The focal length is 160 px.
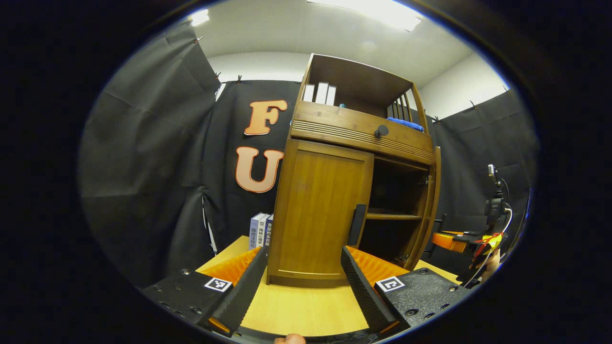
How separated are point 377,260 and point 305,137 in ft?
1.32

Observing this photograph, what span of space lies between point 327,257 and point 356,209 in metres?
0.21

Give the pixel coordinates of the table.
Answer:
(296,306)

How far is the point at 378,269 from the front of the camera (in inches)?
3.43

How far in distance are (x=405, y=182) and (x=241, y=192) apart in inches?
38.46

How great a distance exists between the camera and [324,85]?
0.55 meters

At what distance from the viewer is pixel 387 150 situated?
446 millimetres

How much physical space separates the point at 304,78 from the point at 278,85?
0.66m

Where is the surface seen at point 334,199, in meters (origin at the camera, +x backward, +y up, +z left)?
(-0.441, -0.086, -0.087)

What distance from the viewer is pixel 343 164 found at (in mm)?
447

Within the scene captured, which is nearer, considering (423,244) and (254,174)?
(423,244)

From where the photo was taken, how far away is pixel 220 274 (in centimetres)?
7.5

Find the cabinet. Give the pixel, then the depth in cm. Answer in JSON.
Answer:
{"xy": [320, 210], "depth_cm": 43.7}

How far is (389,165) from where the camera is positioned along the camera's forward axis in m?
0.52

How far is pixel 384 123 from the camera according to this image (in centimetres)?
45.9

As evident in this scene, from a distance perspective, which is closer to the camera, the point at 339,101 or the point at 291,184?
the point at 291,184

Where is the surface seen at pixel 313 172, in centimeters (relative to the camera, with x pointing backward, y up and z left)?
(-44.3, 0.7, -2.5)

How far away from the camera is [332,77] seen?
69.4 cm
